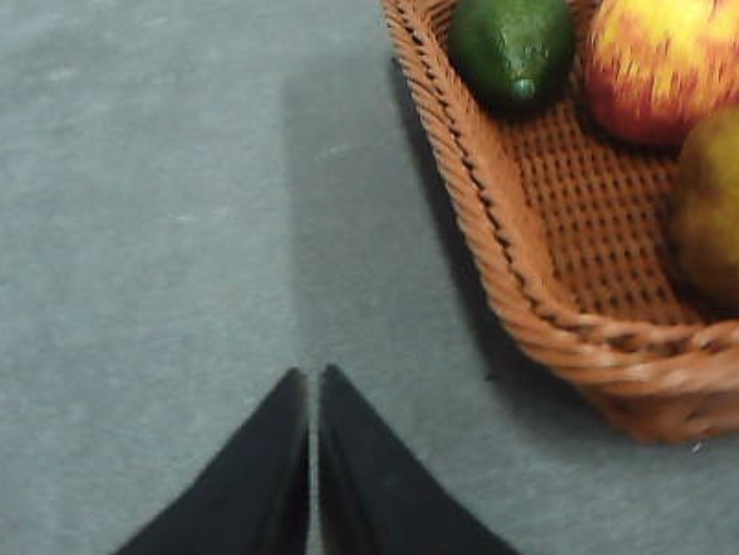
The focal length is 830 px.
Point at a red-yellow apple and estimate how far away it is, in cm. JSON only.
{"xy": [682, 34], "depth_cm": 30.3}
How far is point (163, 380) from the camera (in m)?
0.292
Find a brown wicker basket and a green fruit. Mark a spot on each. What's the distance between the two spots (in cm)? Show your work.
Brown wicker basket: at (561, 207), depth ≈ 32.2 cm
Green fruit: at (511, 34), depth ≈ 35.5 cm
Difference across the image ≈ 7.4 cm
Depth difference = 35.5 − 32.2 = 3.3 cm
Distance = √(difference across the image² + depth difference²) = √(7.4² + 3.3²) = 8.1 cm
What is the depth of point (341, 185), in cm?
37.8
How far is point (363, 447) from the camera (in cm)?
9.6
